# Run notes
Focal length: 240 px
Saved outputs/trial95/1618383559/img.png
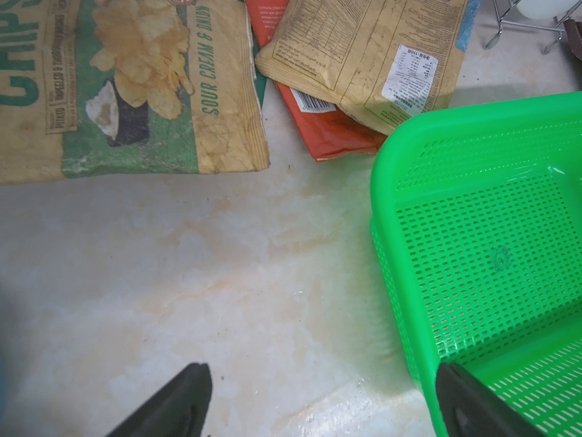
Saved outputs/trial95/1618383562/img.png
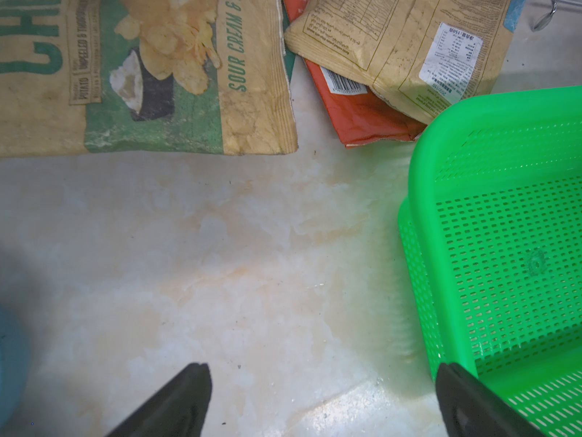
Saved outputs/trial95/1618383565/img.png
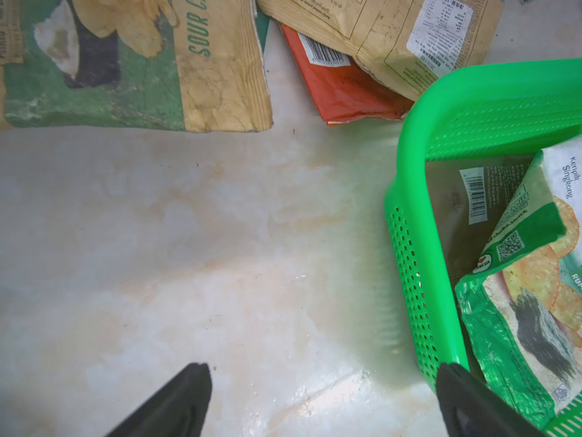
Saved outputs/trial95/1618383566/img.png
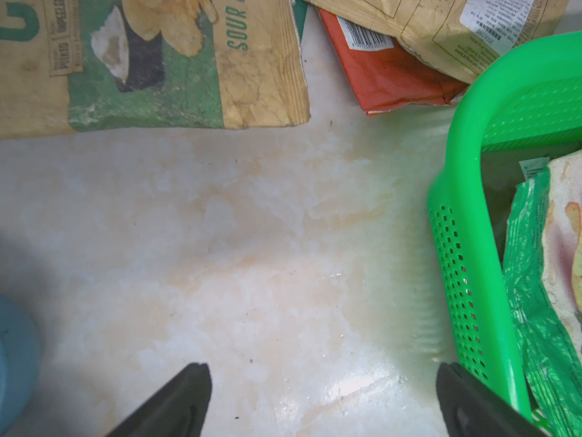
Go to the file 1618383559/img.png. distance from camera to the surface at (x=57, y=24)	204 mm.
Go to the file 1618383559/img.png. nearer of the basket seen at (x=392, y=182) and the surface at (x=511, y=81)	The basket seen at (x=392, y=182).
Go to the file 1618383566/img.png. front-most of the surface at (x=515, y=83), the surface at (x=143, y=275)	The surface at (x=515, y=83).
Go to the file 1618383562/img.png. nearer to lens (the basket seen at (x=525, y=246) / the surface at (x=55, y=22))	The surface at (x=55, y=22).
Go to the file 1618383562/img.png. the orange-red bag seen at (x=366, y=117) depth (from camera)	236 mm.
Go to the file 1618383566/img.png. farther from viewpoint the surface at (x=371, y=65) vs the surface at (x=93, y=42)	The surface at (x=371, y=65).
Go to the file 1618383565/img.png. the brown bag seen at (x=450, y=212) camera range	228 mm.
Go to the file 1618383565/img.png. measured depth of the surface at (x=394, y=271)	218 mm.
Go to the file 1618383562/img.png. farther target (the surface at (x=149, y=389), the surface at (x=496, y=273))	The surface at (x=496, y=273).
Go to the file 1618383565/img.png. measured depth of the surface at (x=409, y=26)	215 mm.
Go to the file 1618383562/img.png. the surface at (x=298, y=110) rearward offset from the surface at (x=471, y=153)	51 mm.
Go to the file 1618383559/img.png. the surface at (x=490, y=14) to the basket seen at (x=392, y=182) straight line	384 mm.
